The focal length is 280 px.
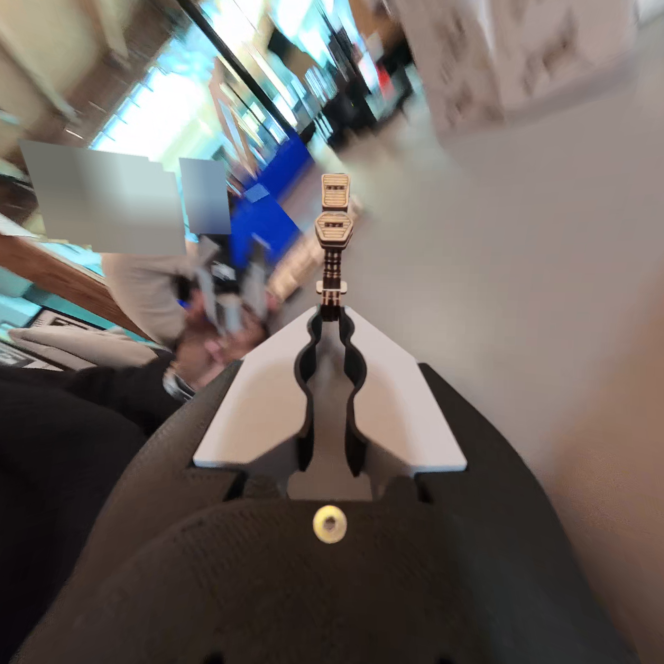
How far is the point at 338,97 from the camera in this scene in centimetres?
70.8

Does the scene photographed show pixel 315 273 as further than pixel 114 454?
Yes

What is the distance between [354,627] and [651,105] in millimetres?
295

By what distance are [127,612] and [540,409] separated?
0.493ft

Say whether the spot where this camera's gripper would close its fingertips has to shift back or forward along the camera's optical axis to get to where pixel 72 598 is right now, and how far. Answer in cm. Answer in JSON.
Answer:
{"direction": "back", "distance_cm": 10.8}

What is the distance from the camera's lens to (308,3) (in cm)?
451.5

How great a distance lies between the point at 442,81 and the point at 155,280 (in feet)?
3.589

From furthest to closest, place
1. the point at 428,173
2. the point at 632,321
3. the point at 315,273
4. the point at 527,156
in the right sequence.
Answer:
the point at 315,273
the point at 428,173
the point at 527,156
the point at 632,321

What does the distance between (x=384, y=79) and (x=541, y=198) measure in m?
2.123

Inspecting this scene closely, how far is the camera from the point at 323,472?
19.3 centimetres

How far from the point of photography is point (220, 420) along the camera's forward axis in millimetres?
73

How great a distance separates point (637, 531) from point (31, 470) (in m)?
0.386

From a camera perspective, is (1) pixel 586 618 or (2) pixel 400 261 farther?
(2) pixel 400 261

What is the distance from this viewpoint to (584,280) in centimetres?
14.2

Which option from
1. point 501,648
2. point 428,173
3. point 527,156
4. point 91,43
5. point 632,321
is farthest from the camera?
point 91,43

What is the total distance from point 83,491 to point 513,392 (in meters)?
0.344

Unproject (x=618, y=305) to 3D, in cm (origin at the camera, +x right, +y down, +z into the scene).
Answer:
(13.0, -1.2, 12.7)

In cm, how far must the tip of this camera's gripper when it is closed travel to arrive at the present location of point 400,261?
14.2

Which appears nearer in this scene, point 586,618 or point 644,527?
point 586,618

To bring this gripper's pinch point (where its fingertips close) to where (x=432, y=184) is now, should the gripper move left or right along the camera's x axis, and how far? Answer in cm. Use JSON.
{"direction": "right", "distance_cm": 10.9}

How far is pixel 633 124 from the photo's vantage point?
0.566 ft

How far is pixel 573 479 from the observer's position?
0.349 ft

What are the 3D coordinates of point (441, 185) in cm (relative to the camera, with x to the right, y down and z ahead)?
(11.4, -15.2, 28.9)

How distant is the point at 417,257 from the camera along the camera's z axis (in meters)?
0.250

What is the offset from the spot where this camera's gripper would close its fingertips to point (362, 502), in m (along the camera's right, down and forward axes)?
(0.006, 0.047, -0.099)

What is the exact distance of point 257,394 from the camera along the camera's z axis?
3.20 inches

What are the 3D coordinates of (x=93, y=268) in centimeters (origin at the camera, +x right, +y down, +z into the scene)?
(-397.9, -106.6, 465.5)
